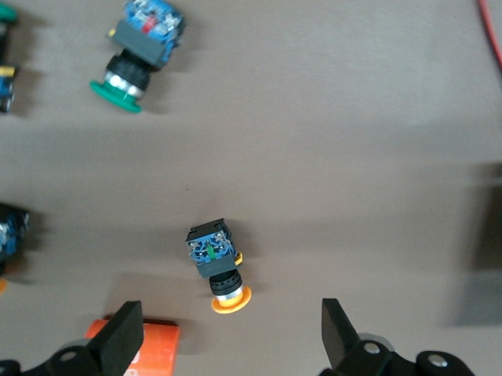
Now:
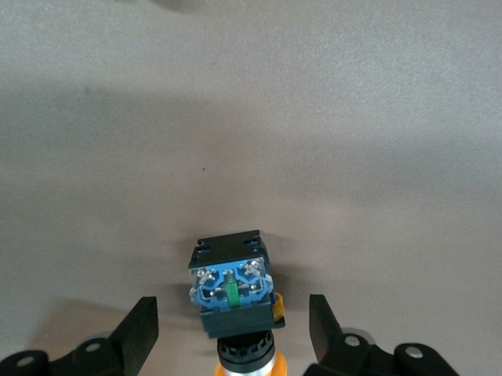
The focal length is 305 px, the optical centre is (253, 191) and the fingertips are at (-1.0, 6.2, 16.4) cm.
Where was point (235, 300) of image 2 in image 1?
[212, 255]
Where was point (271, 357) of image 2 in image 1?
[239, 285]
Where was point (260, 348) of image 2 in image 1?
[231, 281]
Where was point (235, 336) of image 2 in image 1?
[217, 275]
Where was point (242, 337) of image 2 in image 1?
[220, 275]
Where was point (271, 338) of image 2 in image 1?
[238, 276]
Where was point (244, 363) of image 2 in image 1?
[223, 289]
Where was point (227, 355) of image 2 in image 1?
[214, 286]
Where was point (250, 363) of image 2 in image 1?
[227, 289]
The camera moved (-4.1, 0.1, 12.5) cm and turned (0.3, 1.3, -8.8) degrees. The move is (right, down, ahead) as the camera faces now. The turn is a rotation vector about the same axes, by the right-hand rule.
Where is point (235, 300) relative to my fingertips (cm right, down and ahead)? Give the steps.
In image 1: (212, 255)
Lens distortion: small
Without the rotation = (212, 255) rotated by (-0.3, -1.3, 8.8) degrees = (195, 249)
Disparity in y = 249 − 300 = -51 px
Pixels from centre = 249 − 191 = 58 px
Depth = (focal length × move down − pixels from centre × move ahead) / disparity = (305 × 0.1 − 58 × 12.5) / (-51) = (30.5 − 725) / (-51) = -694.5 / (-51) = 13.6 cm
Right of the camera = (x − centre x) × depth / focal length = (235 − 253) × 13.6 / 305 = -0.8 cm
Down from the camera = (y − centre y) × depth / focal length = (300 − 191) × 13.6 / 305 = 4.9 cm
Offset = (right, down, depth) − fingertips = (-0.8, 4.9, 13.6) − (-1.0, 6.2, 16.4) = (0.2, -1.3, -2.8) cm
Between the fingers? maybe
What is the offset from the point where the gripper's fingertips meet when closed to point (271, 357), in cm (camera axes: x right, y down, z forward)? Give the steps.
In image 1: (239, 285)
Lens distortion: small
Without the rotation = (239, 285) rotated by (-0.3, -1.3, 8.8) degrees = (218, 283)
Disparity in y = 283 − 357 = -74 px
Pixels from centre = 283 − 191 = 92 px
Depth = (focal length × move down − pixels from centre × move ahead) / disparity = (305 × 0.1 − 92 × 12.5) / (-74) = (30.5 − 1150) / (-74) = -1119.5 / (-74) = 15.1 cm
Right of the camera = (x − centre x) × depth / focal length = (271 − 253) × 15.1 / 305 = 0.9 cm
Down from the camera = (y − centre y) × depth / focal length = (357 − 191) × 15.1 / 305 = 8.2 cm
Offset = (right, down, depth) − fingertips = (0.9, 8.2, 15.1) − (-1.0, 6.2, 16.4) = (1.9, 2.0, -1.3) cm
Between the fingers? no
